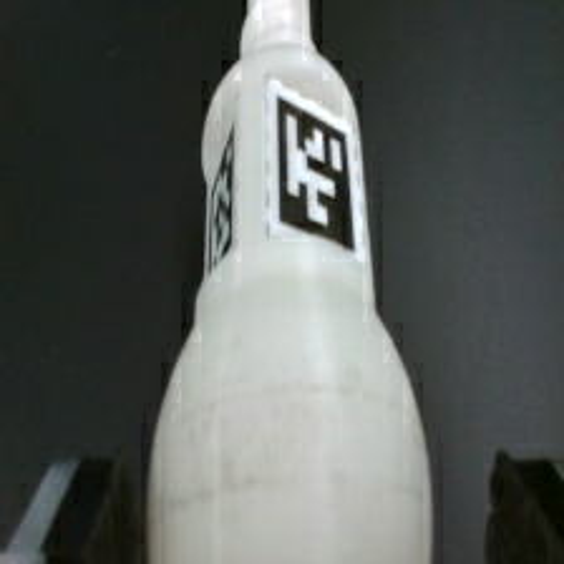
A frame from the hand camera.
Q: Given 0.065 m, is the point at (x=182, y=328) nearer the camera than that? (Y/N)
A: N.
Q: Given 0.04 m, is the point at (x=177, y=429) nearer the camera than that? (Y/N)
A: N.
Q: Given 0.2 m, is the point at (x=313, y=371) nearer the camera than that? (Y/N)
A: Y.
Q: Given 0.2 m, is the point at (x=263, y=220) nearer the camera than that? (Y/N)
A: Y.
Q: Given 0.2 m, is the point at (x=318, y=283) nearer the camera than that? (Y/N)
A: Y.
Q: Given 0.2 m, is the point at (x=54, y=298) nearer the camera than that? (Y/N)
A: Y.
